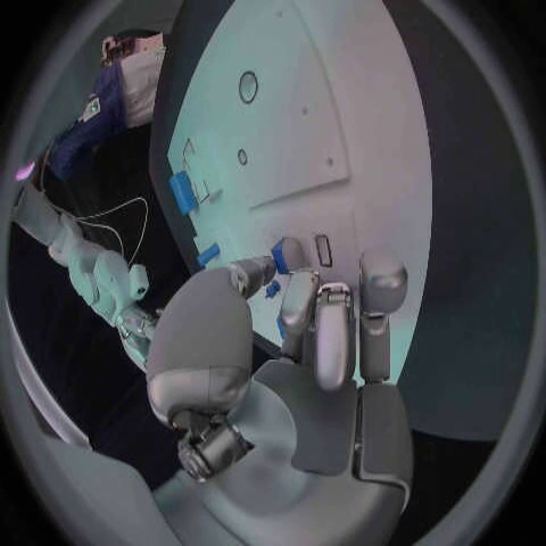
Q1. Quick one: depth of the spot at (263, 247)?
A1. 178 mm

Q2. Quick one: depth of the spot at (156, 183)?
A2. 432 mm

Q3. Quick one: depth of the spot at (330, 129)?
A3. 76 mm

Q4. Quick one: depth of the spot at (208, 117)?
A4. 133 mm

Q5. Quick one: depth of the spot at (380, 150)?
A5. 68 mm

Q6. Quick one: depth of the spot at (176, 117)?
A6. 179 mm

